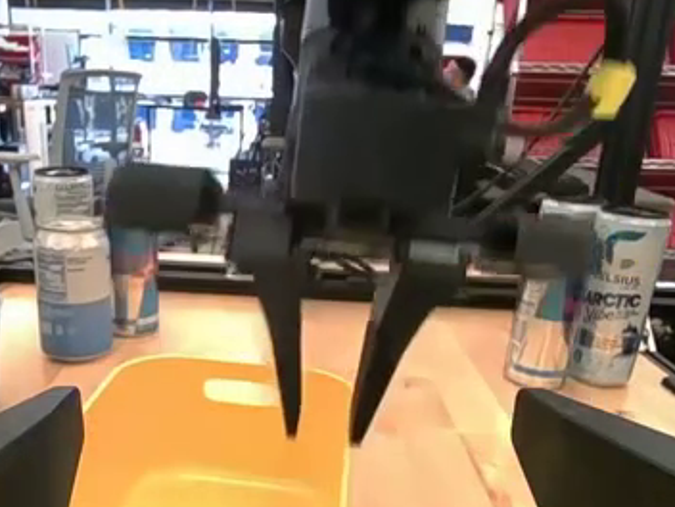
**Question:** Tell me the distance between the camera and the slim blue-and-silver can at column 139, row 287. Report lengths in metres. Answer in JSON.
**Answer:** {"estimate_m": 0.613}

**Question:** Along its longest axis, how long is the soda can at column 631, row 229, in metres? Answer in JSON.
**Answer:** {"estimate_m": 0.165}

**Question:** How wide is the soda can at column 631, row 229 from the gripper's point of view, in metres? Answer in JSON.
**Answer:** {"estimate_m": 0.058}

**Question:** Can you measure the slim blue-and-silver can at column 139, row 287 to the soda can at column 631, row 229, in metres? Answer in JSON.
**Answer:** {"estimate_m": 0.452}

